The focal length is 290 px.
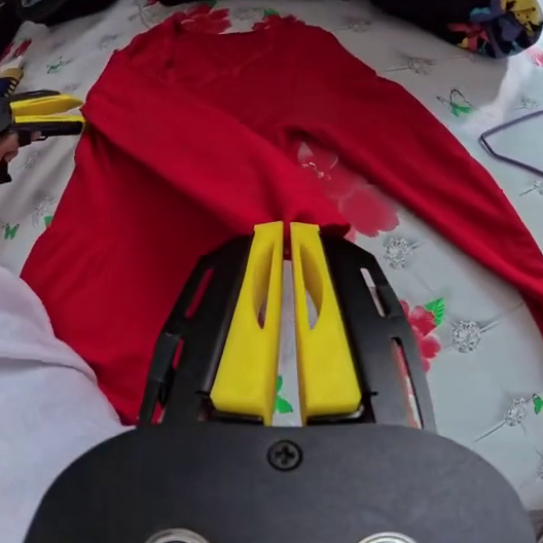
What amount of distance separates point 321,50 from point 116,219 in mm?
336

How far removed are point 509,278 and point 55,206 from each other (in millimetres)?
559

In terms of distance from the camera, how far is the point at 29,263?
12.13 inches

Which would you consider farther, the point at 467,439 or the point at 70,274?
the point at 70,274

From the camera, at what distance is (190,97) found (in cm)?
30.9

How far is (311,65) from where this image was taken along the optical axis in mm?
301

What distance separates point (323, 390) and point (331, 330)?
0.02m

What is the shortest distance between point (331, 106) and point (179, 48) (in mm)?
263

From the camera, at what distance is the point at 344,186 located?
10.98 inches

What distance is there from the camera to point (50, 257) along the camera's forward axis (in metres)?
0.31

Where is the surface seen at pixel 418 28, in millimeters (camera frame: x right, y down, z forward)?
(228, -362, 302)

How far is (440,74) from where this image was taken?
0.29 meters

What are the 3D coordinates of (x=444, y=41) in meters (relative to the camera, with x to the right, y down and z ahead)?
(0.265, -0.335, 0.294)

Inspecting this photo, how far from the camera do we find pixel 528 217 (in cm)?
24.6

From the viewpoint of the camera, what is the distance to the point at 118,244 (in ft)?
0.98

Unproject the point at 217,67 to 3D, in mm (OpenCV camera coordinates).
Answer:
(-75, -272, 322)

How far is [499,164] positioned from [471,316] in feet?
0.60

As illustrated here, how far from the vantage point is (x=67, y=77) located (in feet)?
1.23

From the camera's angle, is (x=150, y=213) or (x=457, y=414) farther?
(x=150, y=213)

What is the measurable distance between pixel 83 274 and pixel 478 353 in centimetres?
43.4

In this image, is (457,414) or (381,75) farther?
(381,75)
